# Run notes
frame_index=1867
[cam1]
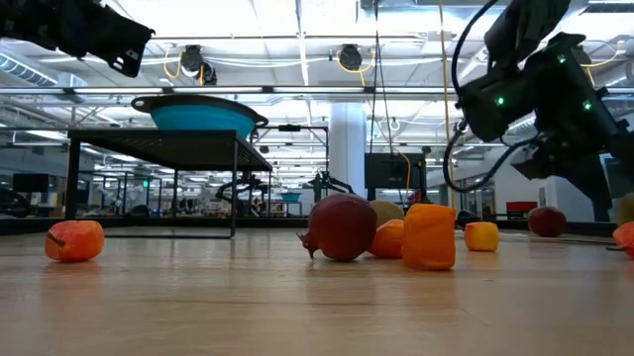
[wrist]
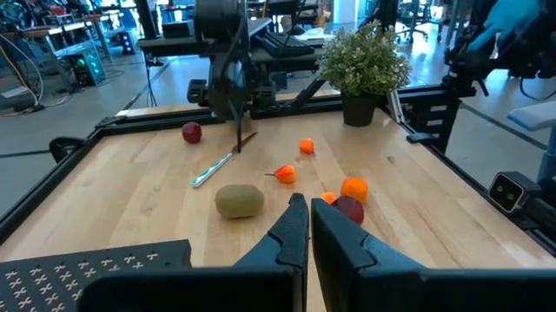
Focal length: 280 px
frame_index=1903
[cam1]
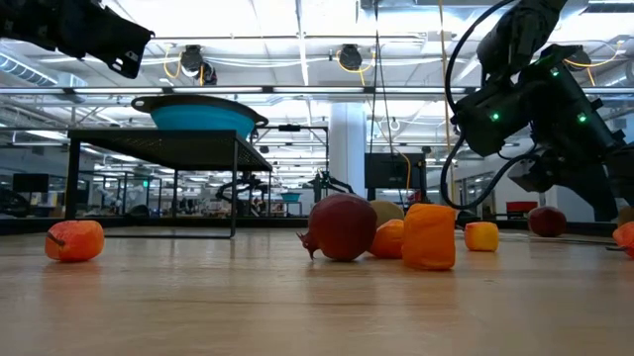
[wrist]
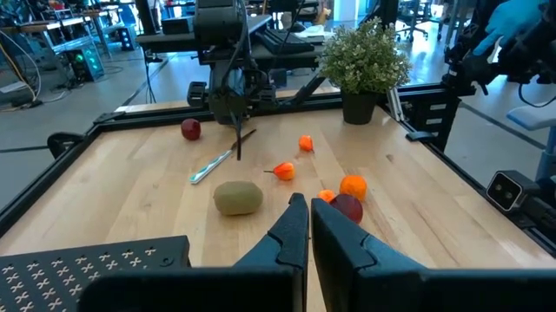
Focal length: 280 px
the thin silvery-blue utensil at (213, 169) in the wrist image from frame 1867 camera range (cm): 52.4
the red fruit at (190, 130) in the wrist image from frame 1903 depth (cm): 61.5
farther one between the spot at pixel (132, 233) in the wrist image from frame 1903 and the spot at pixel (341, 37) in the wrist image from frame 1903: spot at pixel (341, 37) in the wrist image from frame 1903
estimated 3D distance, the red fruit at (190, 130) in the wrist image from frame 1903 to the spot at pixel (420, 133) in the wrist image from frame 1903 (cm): 49.0
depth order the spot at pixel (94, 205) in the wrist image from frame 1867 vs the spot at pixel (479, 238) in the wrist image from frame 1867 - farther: spot at pixel (94, 205) in the wrist image from frame 1867
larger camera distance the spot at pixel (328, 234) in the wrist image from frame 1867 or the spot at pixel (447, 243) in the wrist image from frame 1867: spot at pixel (447, 243) in the wrist image from frame 1867
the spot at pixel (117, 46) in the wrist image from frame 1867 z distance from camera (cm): 530.5
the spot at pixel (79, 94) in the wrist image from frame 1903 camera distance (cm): 366.5
